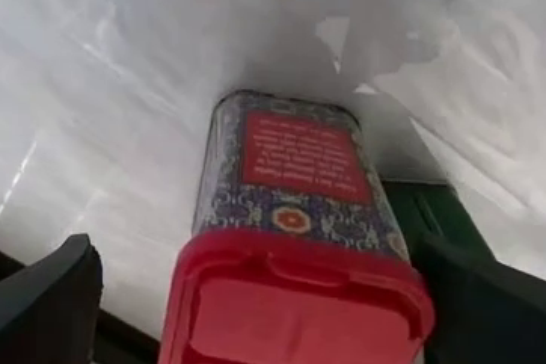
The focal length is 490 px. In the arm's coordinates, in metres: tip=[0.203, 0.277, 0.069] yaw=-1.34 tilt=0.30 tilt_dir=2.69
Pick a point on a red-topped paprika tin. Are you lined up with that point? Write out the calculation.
Red-topped paprika tin: at (288, 278)
Going straight down, the gripper lands at: (254, 261)
Offset right in the image ≈ 0.007 m
Offset up in the image ≈ 0.017 m (as if seen from straight overhead; perspective puts the point's pixel below the landing spot)
Image right, in the arm's axes = (cos(yaw), sin(yaw)) = (cos(-1.34), sin(-1.34)) = (0.229, -0.973)
Image up, in the arm's axes = (-sin(yaw), cos(yaw)) = (0.973, 0.229)
Move = offset right × image right + offset up × image up = 0.007 × (0.229, -0.973) + 0.017 × (0.973, 0.229) = (0.018, -0.003) m
Goal = tip + move = (0.203, 0.277) + (0.018, -0.003) = (0.221, 0.274) m
Distance to move = √(0.018² + (-0.003)²) = 0.018 m
Lined up (within 0.02 m)? 0.018 < 0.02, so yes
